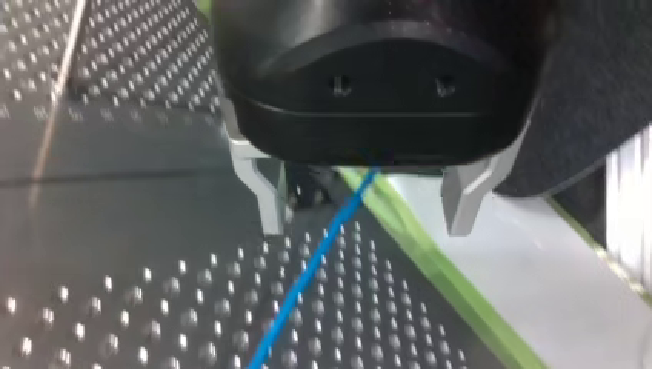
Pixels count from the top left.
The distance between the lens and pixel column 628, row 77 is 56.0 centimeters.
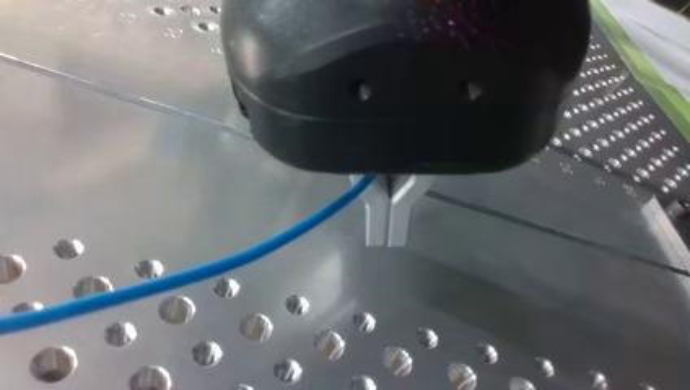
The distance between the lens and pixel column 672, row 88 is 43.9 centimeters.
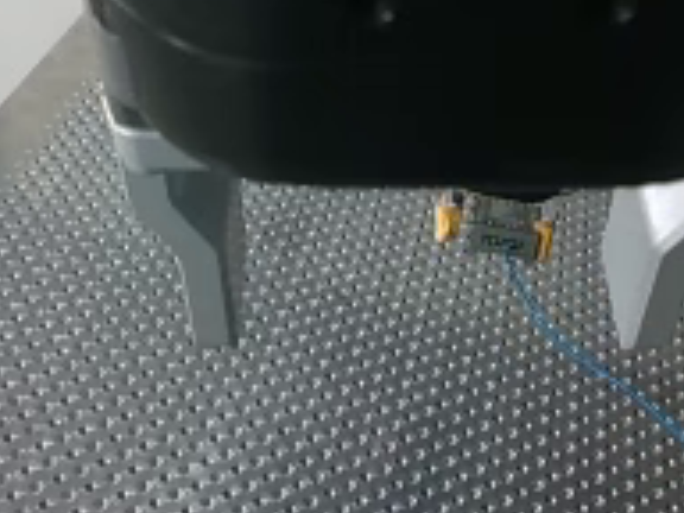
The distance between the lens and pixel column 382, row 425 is 72.7 centimeters.
